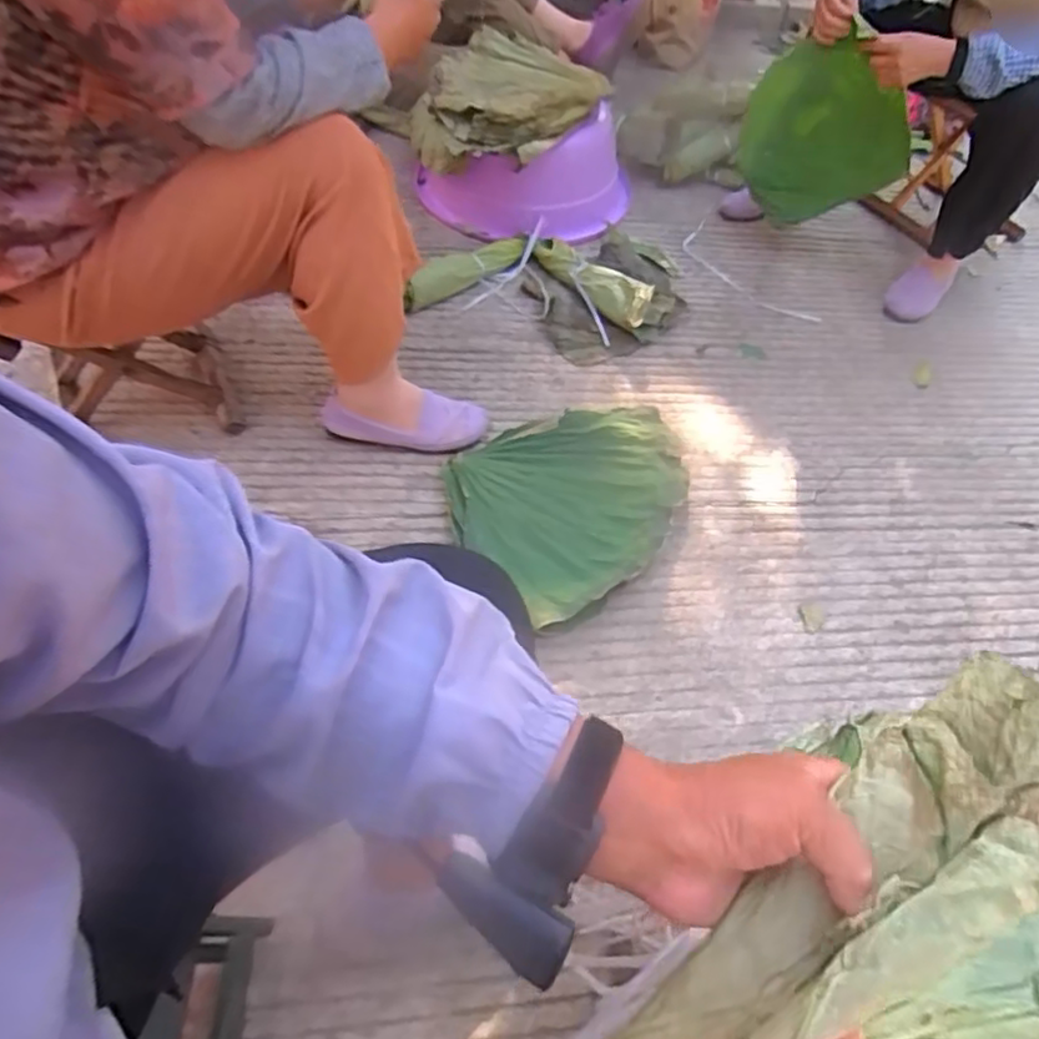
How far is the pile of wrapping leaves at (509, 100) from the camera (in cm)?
139.3
